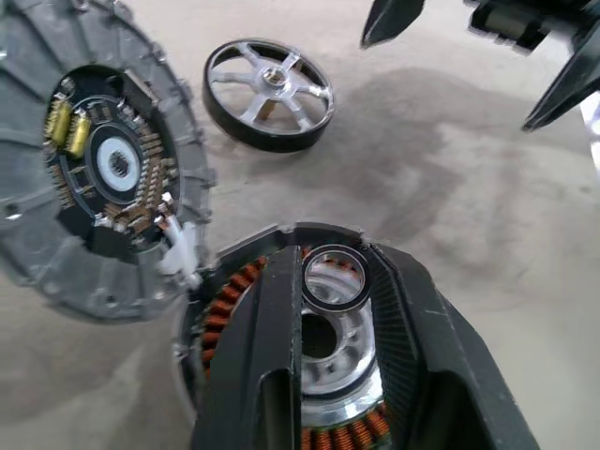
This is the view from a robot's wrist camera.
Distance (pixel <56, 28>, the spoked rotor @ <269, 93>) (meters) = 0.138
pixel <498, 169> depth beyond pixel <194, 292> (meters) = 0.100
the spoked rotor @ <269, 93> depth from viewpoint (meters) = 0.211
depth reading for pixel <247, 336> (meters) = 0.066
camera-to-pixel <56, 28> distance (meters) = 0.082
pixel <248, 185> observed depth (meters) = 0.196
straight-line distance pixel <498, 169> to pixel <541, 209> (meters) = 0.035
